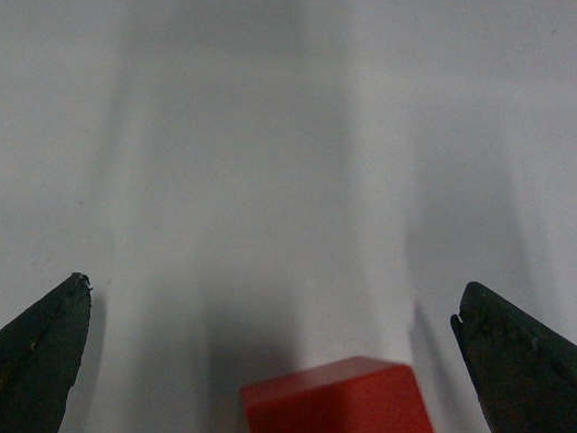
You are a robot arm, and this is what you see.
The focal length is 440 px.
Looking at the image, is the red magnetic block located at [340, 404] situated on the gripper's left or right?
Right
